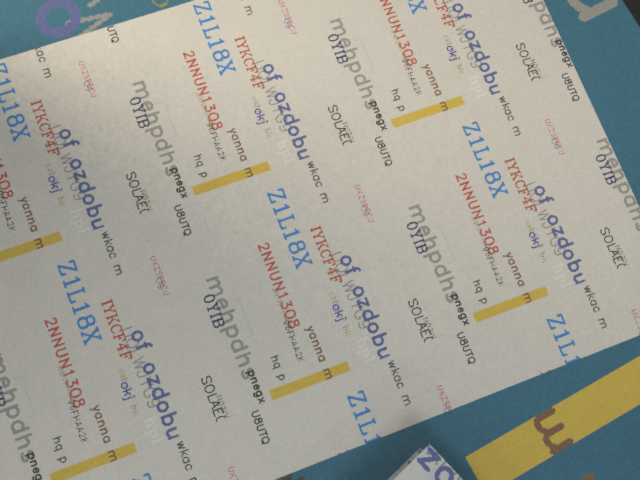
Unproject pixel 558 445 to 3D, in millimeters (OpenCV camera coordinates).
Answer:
(100, 86, 473)

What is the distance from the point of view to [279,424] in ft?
1.52

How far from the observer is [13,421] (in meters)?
0.45

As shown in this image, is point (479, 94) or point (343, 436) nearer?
point (343, 436)

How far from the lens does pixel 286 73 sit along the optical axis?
19.77 inches

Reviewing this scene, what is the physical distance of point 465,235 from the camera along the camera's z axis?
492mm

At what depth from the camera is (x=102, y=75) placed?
0.49 metres

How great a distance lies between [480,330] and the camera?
48.2cm

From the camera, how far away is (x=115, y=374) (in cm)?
46.0

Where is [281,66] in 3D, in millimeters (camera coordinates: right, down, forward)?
(-17, -77, 503)

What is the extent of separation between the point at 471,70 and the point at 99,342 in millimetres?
205

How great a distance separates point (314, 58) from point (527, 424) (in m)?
0.18

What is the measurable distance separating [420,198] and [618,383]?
11.6cm

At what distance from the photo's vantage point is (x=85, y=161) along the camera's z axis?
0.48 metres

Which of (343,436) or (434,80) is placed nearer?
(343,436)

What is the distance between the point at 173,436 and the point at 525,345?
0.503ft

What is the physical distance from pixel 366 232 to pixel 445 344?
0.06 m

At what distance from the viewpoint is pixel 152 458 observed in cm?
45.4

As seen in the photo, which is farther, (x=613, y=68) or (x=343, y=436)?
(x=613, y=68)

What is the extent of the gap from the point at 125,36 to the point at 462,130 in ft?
0.51

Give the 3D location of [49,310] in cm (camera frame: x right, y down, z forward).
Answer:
(-11.1, 2.9, 46.4)
